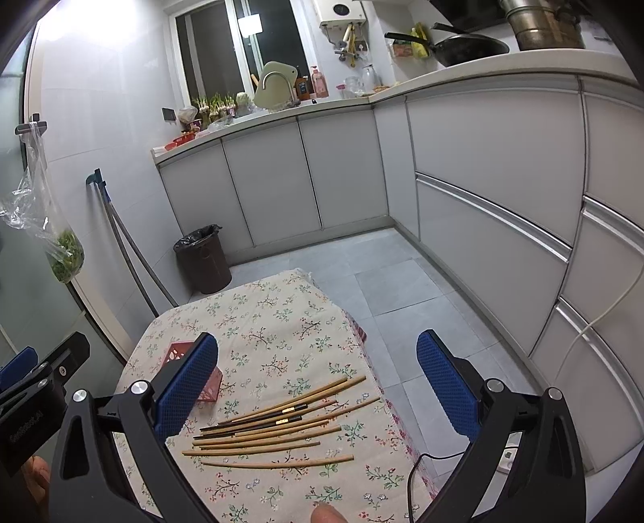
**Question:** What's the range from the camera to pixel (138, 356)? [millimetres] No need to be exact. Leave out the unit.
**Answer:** 515

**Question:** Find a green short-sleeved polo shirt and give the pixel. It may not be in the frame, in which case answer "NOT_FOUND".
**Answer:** NOT_FOUND

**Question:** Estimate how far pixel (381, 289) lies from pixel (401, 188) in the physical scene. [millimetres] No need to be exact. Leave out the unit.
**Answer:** 508

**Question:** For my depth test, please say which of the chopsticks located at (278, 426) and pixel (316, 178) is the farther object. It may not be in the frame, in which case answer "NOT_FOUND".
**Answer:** pixel (316, 178)

